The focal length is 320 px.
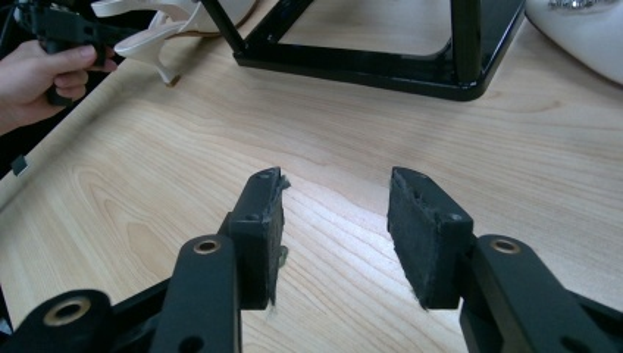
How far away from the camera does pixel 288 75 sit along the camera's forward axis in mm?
320

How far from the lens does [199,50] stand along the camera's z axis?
434mm

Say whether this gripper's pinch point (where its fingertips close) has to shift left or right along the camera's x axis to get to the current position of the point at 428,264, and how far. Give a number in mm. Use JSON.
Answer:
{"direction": "right", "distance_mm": 19}

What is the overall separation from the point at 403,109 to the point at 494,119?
62mm

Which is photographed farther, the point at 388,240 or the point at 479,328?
the point at 388,240

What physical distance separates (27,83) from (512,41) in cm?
49.3

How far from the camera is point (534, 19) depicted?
0.213 metres

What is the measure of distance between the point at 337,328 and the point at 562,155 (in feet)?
0.519

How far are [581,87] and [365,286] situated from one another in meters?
0.179

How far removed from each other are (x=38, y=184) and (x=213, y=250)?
477mm

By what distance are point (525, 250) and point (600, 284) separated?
11.7 centimetres

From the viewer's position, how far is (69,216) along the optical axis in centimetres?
34.2

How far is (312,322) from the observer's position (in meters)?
0.182

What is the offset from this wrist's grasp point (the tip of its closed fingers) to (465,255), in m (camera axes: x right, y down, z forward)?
(0.027, 0.012, -0.039)

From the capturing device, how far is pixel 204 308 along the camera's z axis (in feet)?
0.174

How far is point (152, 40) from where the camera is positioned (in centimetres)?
37.8

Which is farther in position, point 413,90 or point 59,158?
point 59,158

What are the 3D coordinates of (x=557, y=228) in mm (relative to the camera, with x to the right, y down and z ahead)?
(124, 26, 159)

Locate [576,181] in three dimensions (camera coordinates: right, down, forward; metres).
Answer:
(0.141, 0.003, 0.168)

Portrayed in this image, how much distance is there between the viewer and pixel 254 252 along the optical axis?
0.073 m

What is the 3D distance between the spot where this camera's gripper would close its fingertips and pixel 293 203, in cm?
12.3

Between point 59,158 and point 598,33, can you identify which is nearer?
point 598,33

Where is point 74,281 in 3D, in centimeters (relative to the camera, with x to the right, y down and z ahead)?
(-21.1, 9.4, 28.2)

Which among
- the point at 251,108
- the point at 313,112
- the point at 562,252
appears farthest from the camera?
the point at 251,108

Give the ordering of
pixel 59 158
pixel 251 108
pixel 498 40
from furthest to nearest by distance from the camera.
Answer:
pixel 59 158 → pixel 251 108 → pixel 498 40

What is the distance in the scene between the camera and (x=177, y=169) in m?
0.309

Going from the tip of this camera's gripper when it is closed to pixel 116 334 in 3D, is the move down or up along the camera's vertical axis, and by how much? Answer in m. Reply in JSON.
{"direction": "down", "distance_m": 0.023}
